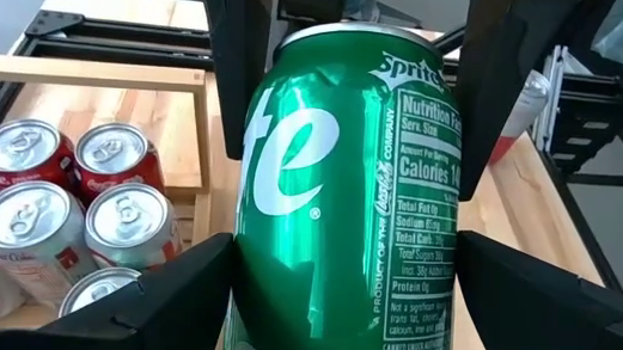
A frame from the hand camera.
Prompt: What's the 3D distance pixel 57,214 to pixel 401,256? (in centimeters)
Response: ~26.9 centimeters.

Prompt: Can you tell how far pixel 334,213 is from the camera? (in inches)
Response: ~3.4 inches.

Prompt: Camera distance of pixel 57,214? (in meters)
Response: ~0.270 meters.

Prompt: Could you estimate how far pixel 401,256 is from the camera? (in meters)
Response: ~0.088 meters.

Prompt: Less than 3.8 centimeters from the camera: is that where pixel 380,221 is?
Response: No.

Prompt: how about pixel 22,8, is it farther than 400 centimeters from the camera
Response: No.

